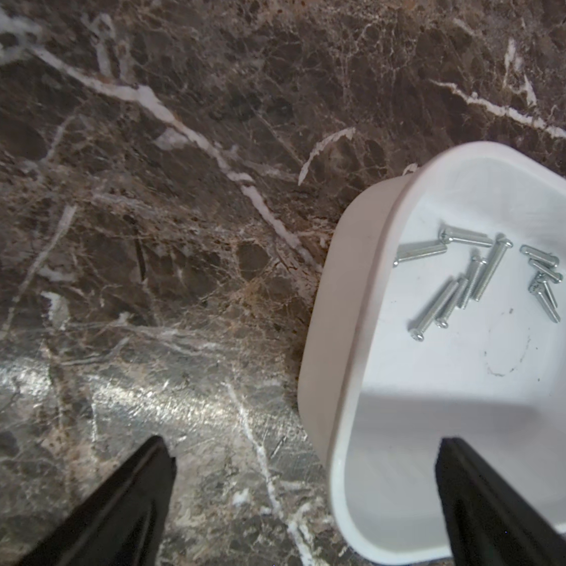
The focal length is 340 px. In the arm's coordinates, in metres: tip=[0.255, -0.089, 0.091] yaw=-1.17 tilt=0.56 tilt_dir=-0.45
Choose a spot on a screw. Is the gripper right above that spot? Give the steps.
Screw: pixel (438, 303)
Spot straight below the gripper: (237, 356)
Error right in the picture ≈ 0.123 m
Error up in the picture ≈ 0.014 m
Picture right, in the arm's axes = (cos(yaw), sin(yaw)) = (cos(-1.17), sin(-1.17)) = (0.390, -0.921)
Picture up, in the arm's axes = (-sin(yaw), cos(yaw)) = (0.921, 0.390)
Move = error right · picture right + error up · picture up = 0.123 · (0.390, -0.921) + 0.014 · (0.921, 0.390) = (0.061, -0.108) m
Goal = tip + move = (0.255, -0.089) + (0.061, -0.108) = (0.316, -0.197) m
Distance to move = √(0.061² + (-0.108)²) = 0.124 m
Lined up (within 0.02 m)? 0.124 ≥ 0.02, so no
